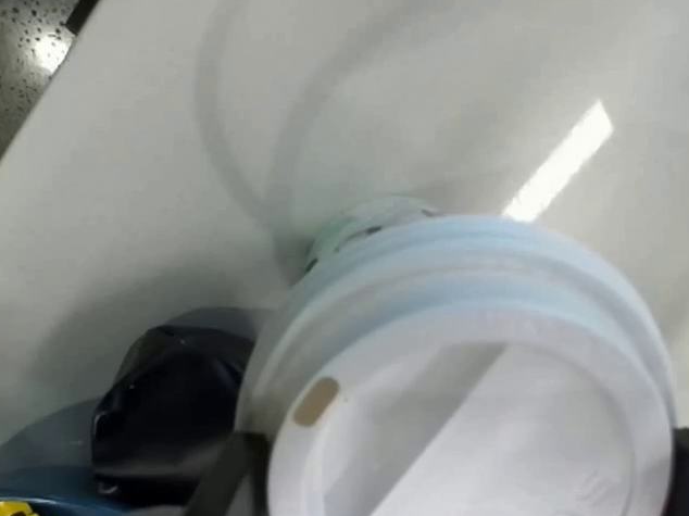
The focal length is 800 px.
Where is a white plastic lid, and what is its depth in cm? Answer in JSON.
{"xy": [471, 457], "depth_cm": 14.8}
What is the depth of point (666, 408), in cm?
15.1
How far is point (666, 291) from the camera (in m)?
0.27
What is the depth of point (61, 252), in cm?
25.7
